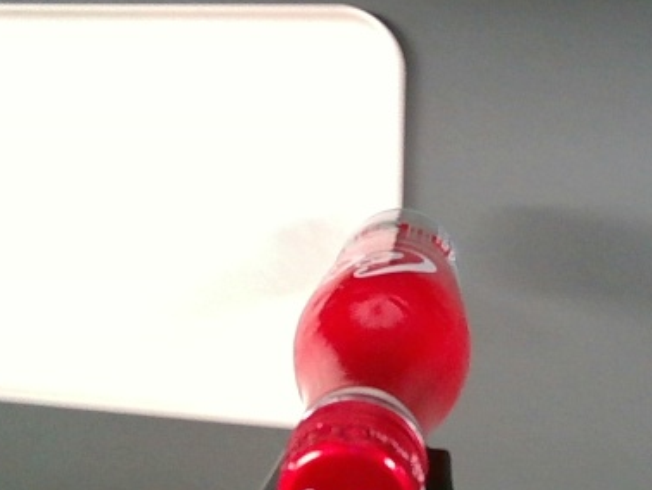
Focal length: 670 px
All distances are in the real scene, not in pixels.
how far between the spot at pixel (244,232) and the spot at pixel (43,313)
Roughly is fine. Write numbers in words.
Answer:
six inches
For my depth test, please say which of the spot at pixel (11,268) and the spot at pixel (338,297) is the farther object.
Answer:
the spot at pixel (11,268)
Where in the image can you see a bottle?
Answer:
(382,330)
